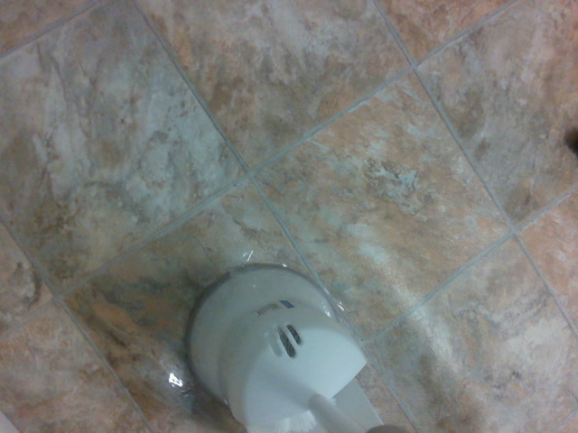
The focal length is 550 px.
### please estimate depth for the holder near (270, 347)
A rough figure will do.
around 35 centimeters

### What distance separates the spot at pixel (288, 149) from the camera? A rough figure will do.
around 52 centimeters

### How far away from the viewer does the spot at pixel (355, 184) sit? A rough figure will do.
around 53 centimeters

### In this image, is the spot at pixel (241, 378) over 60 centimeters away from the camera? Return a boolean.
false

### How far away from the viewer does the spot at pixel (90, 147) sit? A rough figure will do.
around 49 centimeters

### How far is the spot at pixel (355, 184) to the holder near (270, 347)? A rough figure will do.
around 23 centimeters

